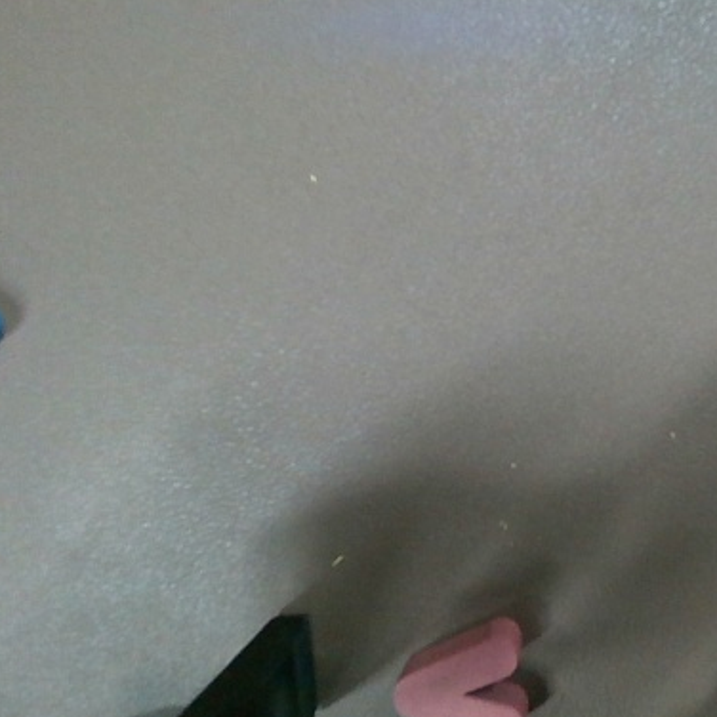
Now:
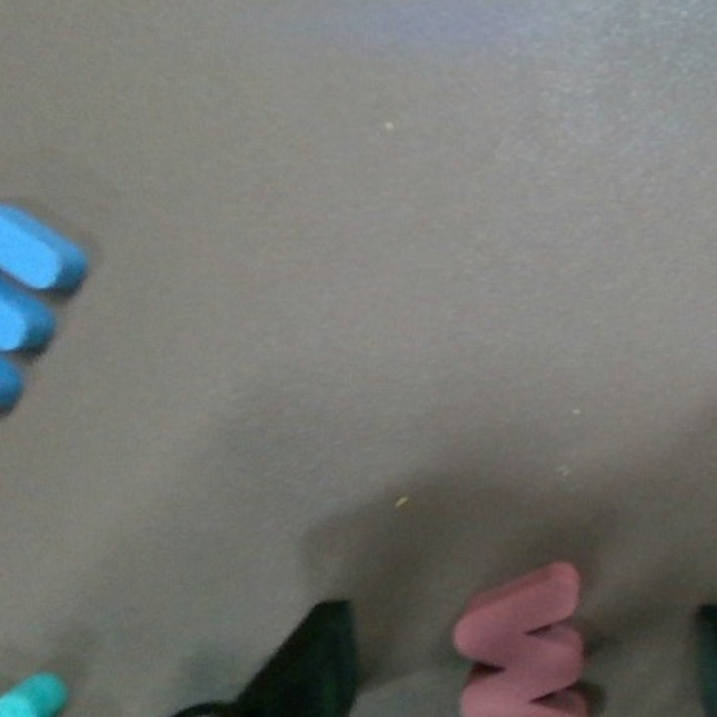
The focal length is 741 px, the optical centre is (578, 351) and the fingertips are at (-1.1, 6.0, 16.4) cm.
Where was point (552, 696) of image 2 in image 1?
out of view
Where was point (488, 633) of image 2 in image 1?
[428, 695]
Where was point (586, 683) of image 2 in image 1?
out of view
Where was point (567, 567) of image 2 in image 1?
[508, 624]
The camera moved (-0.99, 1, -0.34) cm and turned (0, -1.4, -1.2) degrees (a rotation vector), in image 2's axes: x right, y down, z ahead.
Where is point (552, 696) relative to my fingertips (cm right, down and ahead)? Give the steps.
In image 1: out of view, so can't triangulate
Depth: about 14.4 cm
Right of the camera = (x - centre x) * depth / focal length = (552 - 578) * 14.4 / 741 = -0.5 cm
Down from the camera = (y - centre y) * depth / focal length = (696 - 351) * 14.4 / 741 = 6.7 cm
Offset = (right, down, depth) - fingertips = (-0.5, 6.7, 14.4) - (-1.1, 6.0, 16.4) = (0.6, 0.7, -2.0) cm
Between the fingers? yes
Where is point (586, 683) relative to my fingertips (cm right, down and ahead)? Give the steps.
In image 1: out of view, so can't triangulate
Depth: about 14.9 cm
Right of the camera = (x - centre x) * depth / focal length = (586 - 578) * 14.9 / 741 = 0.2 cm
Down from the camera = (y - centre y) * depth / focal length = (683 - 351) * 14.9 / 741 = 6.7 cm
Offset = (right, down, depth) - fingertips = (0.2, 6.7, 14.9) - (-1.1, 6.0, 16.4) = (1.3, 0.7, -1.5) cm
Between the fingers? yes
